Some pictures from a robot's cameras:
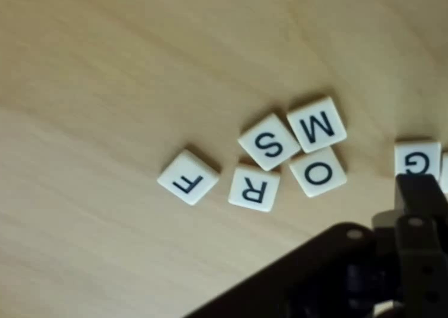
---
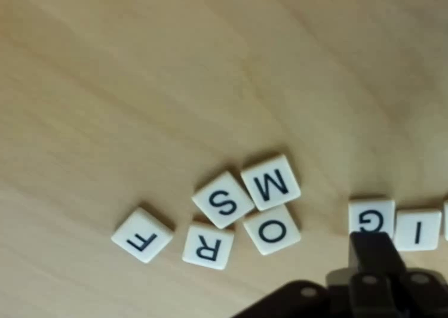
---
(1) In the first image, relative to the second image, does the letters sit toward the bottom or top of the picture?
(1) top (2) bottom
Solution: 1
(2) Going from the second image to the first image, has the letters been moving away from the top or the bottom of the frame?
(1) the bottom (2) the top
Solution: 1
